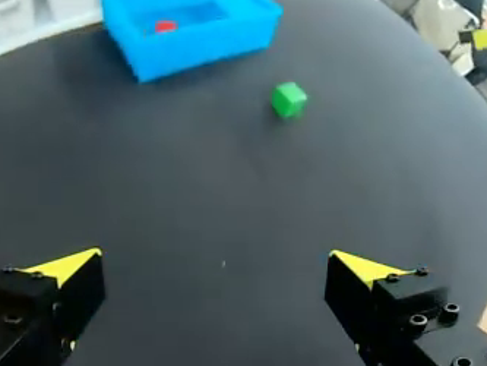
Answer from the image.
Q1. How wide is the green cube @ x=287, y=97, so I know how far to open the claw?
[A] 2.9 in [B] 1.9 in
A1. [B] 1.9 in

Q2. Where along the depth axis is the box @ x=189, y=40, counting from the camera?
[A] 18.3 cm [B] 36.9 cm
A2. [B] 36.9 cm

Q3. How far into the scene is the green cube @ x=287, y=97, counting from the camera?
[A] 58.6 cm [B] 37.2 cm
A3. [B] 37.2 cm

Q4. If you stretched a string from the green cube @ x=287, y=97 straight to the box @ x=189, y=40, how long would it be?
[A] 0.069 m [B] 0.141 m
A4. [B] 0.141 m

